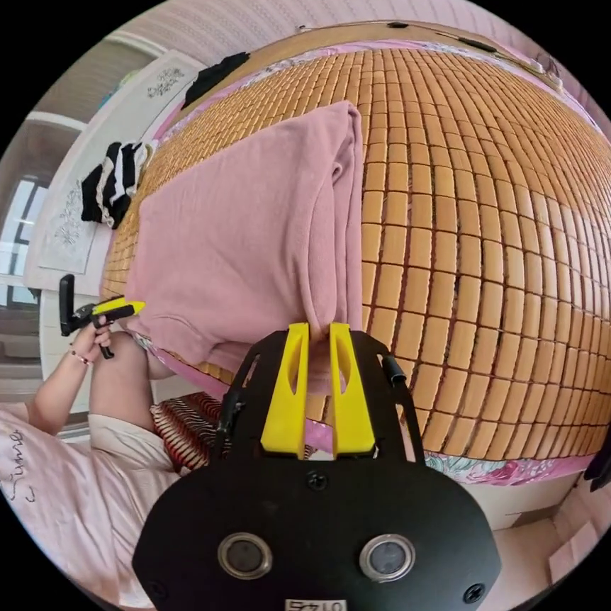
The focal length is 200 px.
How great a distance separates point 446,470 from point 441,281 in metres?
0.194

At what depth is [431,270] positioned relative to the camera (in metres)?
0.157

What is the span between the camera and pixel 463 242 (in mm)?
145

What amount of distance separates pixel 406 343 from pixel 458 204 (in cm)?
15.2

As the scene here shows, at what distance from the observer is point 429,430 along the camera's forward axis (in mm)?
136

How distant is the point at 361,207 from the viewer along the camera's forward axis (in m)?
0.182

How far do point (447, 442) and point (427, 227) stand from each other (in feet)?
0.677

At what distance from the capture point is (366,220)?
188mm

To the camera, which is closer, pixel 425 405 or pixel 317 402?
pixel 425 405

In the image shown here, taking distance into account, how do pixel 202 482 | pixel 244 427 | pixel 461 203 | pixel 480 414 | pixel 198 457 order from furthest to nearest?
pixel 198 457 → pixel 461 203 → pixel 480 414 → pixel 244 427 → pixel 202 482

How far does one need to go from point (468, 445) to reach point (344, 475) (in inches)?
7.19

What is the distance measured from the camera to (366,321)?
0.176 meters

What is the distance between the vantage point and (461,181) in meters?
0.149

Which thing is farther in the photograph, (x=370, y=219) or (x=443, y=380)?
(x=370, y=219)

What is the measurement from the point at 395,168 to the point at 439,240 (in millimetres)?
99

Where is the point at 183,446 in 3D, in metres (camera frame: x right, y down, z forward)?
(-0.263, 0.283, 0.305)

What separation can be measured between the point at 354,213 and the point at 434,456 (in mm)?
253

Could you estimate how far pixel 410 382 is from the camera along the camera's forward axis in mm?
149

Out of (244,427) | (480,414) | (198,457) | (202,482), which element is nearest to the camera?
(202,482)

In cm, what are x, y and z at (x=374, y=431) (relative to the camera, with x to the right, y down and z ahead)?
(2.3, 4.3, 5.6)

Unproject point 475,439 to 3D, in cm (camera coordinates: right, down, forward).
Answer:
(15.9, 12.2, 11.5)

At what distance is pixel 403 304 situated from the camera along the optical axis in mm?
165

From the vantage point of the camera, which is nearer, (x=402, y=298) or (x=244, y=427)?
(x=244, y=427)
